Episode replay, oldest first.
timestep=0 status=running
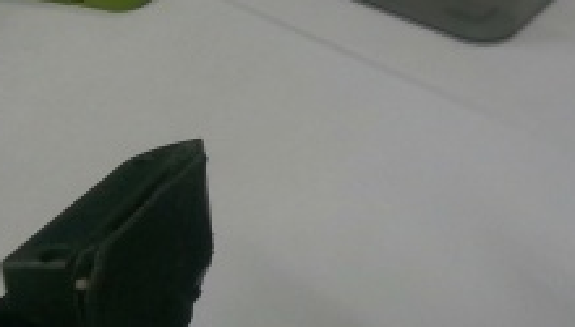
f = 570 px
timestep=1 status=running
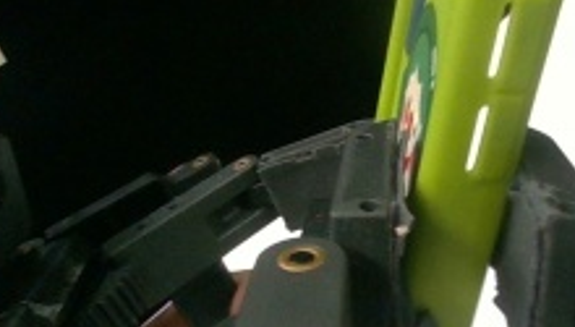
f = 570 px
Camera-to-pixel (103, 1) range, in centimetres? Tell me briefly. Roughly 85 centimetres.
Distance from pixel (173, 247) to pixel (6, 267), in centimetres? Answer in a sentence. My estimate is 4 centimetres.
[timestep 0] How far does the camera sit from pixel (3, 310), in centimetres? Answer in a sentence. The depth is 7 centimetres.
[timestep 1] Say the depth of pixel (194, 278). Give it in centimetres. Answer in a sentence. It's roughly 17 centimetres from the lens.
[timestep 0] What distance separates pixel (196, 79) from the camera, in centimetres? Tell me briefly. 27 centimetres from the camera.
